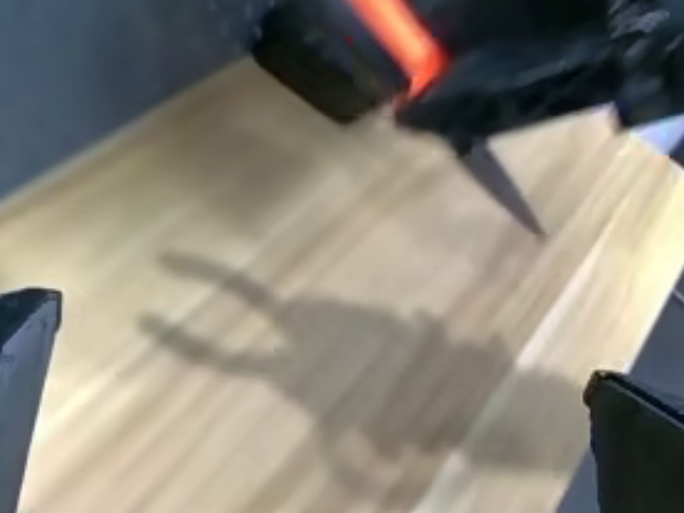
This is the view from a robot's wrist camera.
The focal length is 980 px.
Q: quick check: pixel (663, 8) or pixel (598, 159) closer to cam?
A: pixel (663, 8)
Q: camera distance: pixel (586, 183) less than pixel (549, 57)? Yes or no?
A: no
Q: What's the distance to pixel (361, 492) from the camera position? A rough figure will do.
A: around 42 centimetres
